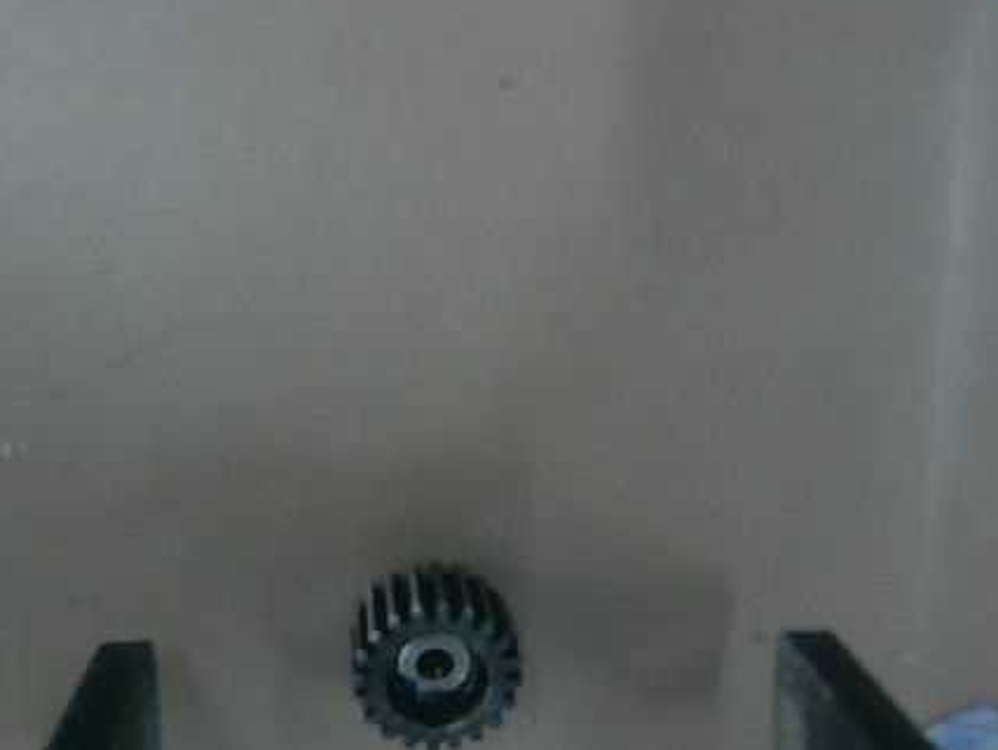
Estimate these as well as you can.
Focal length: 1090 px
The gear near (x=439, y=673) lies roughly 16 mm from the fingertips.
